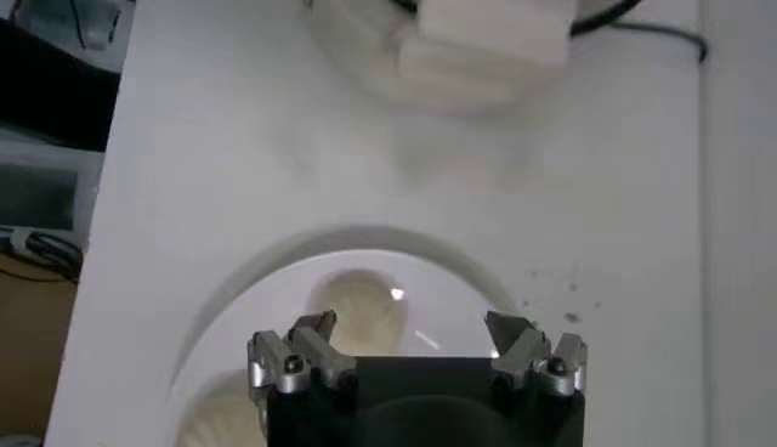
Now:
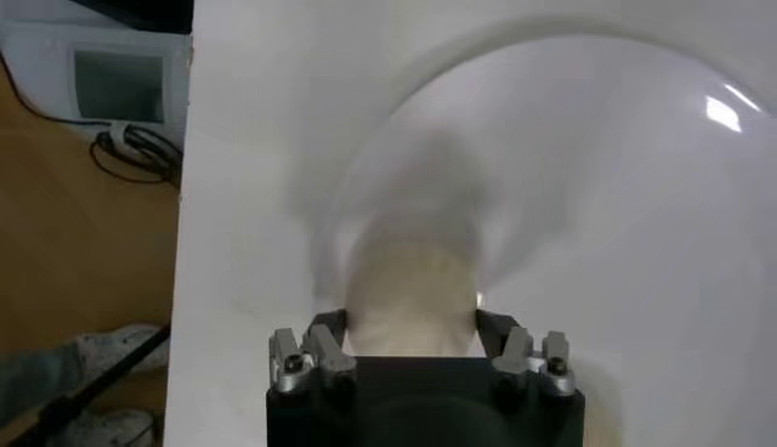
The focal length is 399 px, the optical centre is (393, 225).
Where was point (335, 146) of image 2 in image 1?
[197, 311]
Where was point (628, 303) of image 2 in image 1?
hidden
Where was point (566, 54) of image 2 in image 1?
[356, 254]
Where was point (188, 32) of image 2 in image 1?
[106, 150]
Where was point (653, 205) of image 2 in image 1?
[426, 350]
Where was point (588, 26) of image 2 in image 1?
[380, 227]
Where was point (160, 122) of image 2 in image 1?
[69, 229]
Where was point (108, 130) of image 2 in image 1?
[9, 236]
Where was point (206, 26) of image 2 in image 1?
[102, 222]
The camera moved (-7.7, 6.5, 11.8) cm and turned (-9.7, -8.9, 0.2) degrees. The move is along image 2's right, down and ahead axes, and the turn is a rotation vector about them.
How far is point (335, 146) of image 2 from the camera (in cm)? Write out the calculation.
In image 1: (197, 311)
Lens distortion: small
With the camera's turn undone = (197, 311) rotated by (9.7, 8.9, -0.2) degrees = (272, 240)
Disparity in y = 240 - 146 = 94 px
Pixels from centre = 240 - 225 = 15 px
Depth = (focal length × move down - pixels from centre × move ahead) / disparity = (399 × 6.5 - 15 × 11.8) / 94 = (2593.5 - 177) / 94 = 2416.5 / 94 = 25.7 cm
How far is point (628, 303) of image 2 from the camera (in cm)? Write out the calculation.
In image 1: hidden, so can't triangulate
Depth by eye ≈ 25.8 cm
